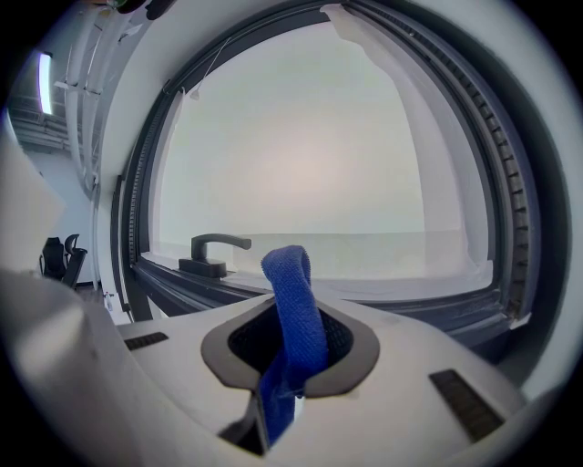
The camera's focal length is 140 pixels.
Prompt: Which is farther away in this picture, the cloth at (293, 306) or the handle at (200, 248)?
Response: Probably the handle.

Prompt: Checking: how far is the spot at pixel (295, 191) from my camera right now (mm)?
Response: About 169 millimeters from the camera.

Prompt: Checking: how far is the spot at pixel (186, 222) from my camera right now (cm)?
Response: Approximately 26.7 centimeters.

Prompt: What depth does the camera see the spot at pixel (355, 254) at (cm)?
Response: Maybe 14.2 centimeters.

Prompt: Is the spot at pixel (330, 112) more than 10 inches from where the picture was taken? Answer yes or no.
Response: no

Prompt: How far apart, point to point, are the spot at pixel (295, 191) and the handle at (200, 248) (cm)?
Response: About 17.6 centimeters apart.

